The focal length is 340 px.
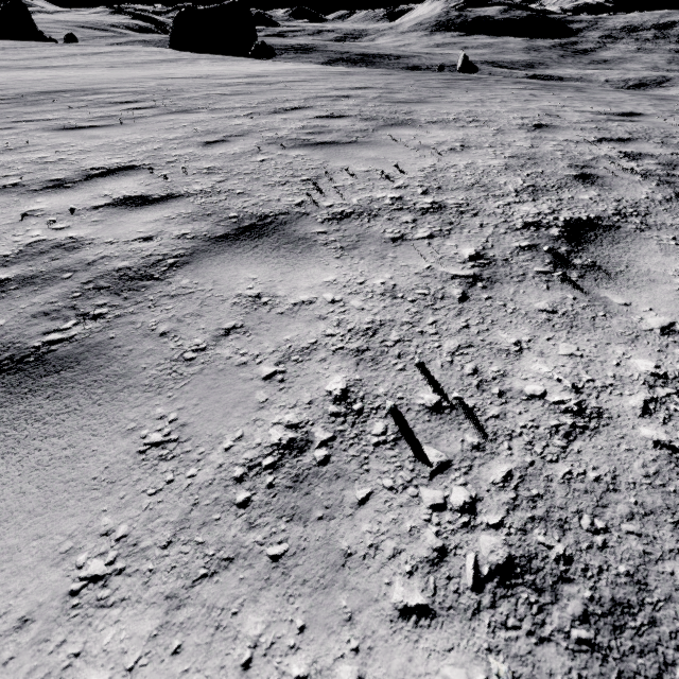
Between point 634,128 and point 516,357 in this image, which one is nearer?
point 516,357

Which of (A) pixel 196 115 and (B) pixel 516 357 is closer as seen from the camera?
(B) pixel 516 357

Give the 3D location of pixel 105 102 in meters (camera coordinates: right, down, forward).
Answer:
(-5.20, -5.27, 7.55)

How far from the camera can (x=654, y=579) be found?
32.4 inches

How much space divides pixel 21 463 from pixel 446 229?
7.93 feet

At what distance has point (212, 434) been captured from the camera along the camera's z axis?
1140mm

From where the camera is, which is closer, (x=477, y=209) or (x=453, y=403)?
(x=453, y=403)

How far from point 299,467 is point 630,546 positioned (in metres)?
0.90

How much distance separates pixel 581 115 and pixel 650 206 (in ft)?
17.5

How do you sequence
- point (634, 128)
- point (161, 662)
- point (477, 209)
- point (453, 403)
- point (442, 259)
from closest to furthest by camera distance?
1. point (161, 662)
2. point (453, 403)
3. point (442, 259)
4. point (477, 209)
5. point (634, 128)

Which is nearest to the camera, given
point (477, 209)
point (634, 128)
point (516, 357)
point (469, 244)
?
point (516, 357)

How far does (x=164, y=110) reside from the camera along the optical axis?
6496mm

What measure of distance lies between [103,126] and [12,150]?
1.53 metres

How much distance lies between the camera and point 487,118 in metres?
5.69

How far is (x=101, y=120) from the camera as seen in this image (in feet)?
19.1

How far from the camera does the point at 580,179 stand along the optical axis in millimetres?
3084

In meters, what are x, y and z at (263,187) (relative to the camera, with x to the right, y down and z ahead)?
(-0.67, -1.34, 2.99)

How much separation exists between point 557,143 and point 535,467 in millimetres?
4752

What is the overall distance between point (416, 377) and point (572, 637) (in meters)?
0.80

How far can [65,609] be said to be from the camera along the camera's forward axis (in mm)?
794

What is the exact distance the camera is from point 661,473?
1020 millimetres

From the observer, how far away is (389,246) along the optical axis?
2141 millimetres

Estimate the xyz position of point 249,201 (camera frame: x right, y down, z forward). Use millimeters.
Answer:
(-725, -1120, 2746)
